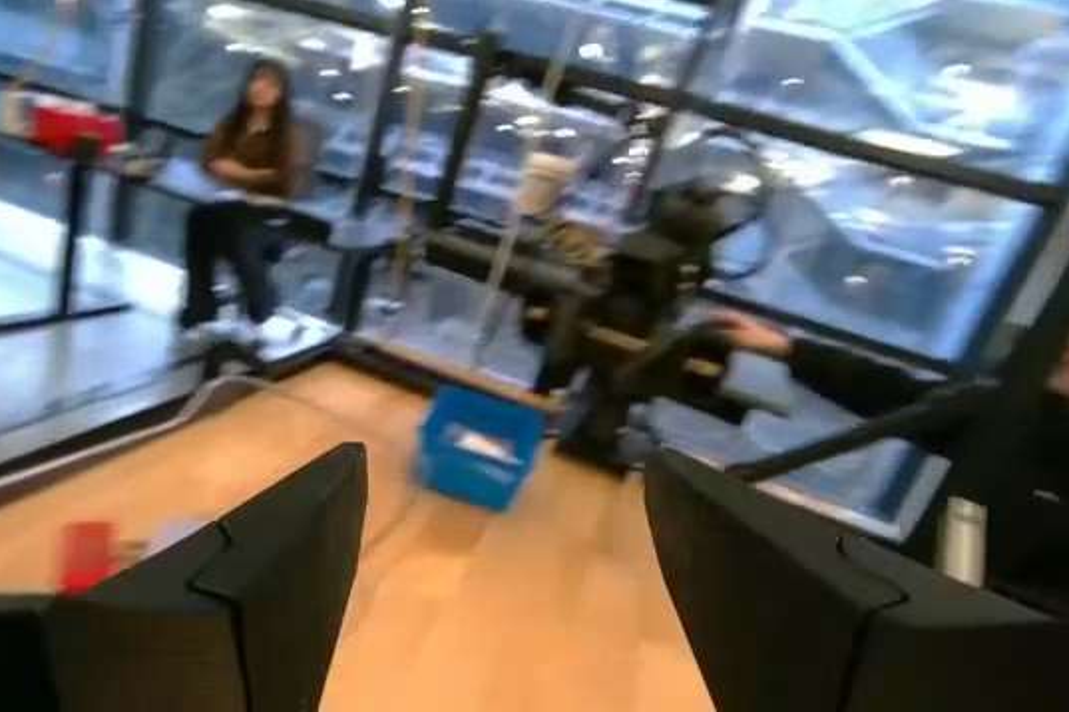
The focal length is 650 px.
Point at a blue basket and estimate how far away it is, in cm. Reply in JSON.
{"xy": [466, 474], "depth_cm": 59.6}
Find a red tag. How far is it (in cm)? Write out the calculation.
Pixel: (86, 535)
Endpoints: (62, 557), (116, 557)
Apparent size = 116 - 62 = 54 px
Physical size ≈ 2.8 cm
Depth = focal length · physical size / apparent size = 650 · 2.8 / 54 = 33.7 cm
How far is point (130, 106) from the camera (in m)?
3.928
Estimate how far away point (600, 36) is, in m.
2.929
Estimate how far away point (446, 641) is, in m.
0.425
